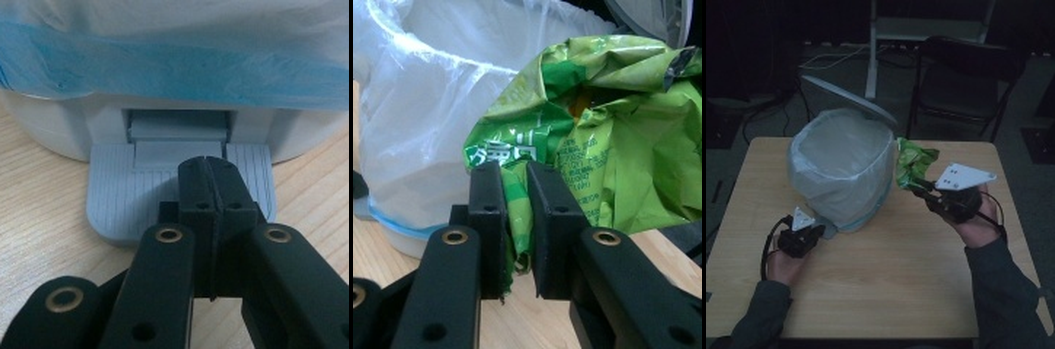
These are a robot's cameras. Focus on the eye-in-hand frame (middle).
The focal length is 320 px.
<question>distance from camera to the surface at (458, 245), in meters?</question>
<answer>0.07</answer>
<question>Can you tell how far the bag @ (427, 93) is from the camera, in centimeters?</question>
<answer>18</answer>
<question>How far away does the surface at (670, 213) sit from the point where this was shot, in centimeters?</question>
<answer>13</answer>
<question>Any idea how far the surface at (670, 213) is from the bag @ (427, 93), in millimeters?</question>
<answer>137</answer>
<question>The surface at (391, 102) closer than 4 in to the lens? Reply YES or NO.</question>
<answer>NO.</answer>
